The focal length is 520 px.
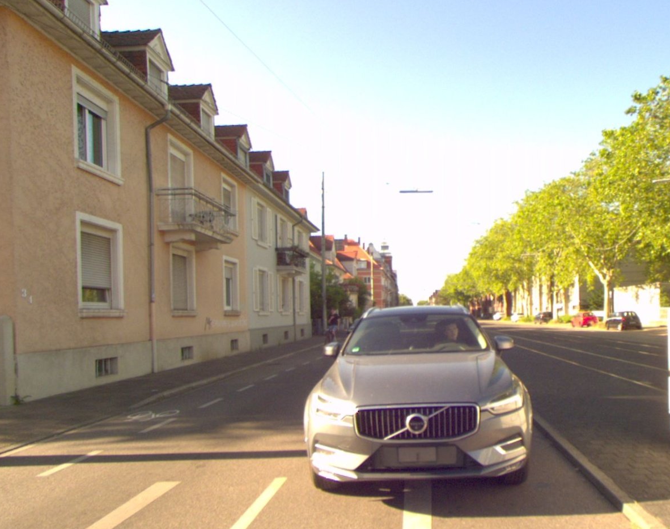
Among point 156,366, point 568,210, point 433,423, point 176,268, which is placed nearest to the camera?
point 433,423

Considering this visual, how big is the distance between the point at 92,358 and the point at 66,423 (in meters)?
3.25

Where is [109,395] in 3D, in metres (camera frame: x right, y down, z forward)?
(-4.71, 2.86, 11.72)

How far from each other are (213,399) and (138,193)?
6.31 m

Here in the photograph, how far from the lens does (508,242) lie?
235 feet

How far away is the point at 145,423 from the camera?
29.7 ft

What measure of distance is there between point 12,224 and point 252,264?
13.4 meters

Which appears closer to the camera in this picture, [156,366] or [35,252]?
[35,252]

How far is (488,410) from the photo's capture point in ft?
12.1

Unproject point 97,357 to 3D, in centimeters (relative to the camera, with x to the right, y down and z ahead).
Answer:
(-520, 216, 1241)

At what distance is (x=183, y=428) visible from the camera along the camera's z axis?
8.44m

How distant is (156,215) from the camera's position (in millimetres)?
15649

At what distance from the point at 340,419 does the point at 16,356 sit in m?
8.52

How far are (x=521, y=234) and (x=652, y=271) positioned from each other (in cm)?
1684

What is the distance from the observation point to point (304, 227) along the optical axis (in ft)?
112

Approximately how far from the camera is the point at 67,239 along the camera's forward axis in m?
11.9

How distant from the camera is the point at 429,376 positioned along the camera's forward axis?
4659mm

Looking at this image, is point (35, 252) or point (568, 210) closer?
point (35, 252)

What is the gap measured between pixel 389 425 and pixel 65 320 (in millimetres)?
9862

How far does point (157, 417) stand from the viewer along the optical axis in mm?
9480

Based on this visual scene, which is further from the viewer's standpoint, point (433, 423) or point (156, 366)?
point (156, 366)

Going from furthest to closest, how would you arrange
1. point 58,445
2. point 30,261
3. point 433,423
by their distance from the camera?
point 30,261 → point 58,445 → point 433,423

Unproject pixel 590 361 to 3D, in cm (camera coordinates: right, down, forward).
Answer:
(756, 281, 1402)
